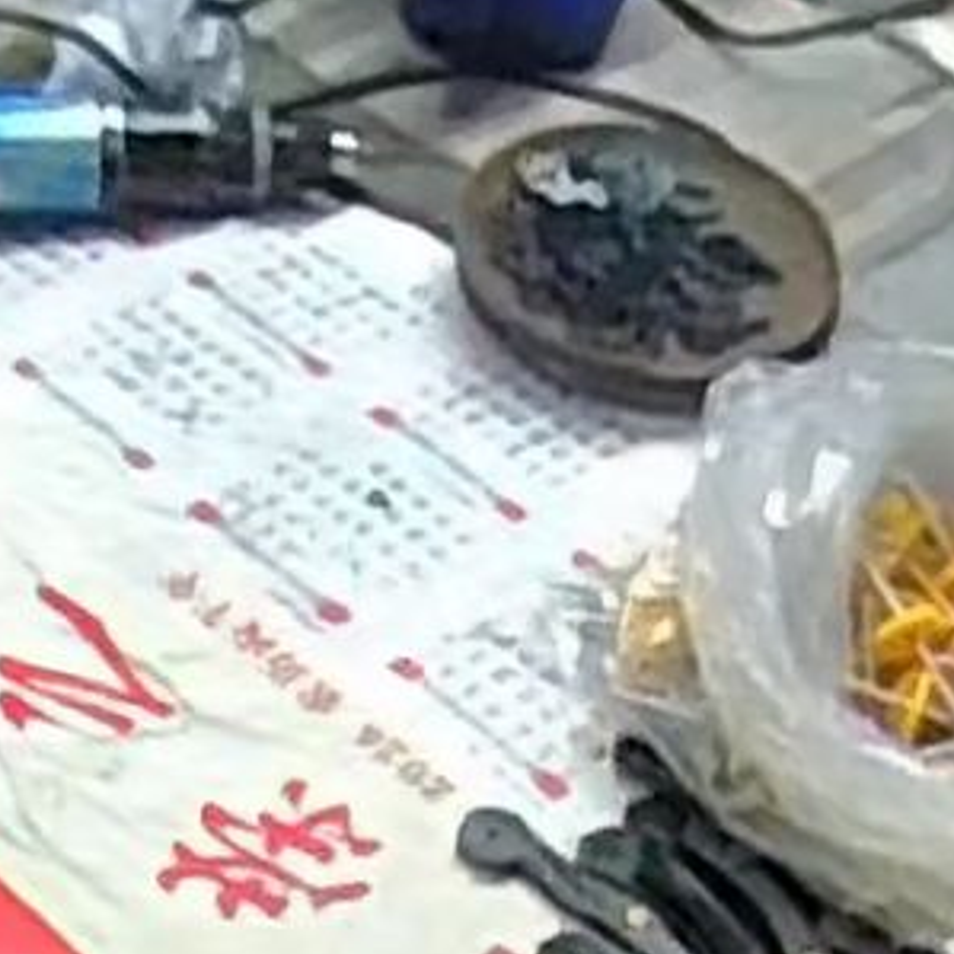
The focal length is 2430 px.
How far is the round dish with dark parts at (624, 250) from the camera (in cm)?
78.0
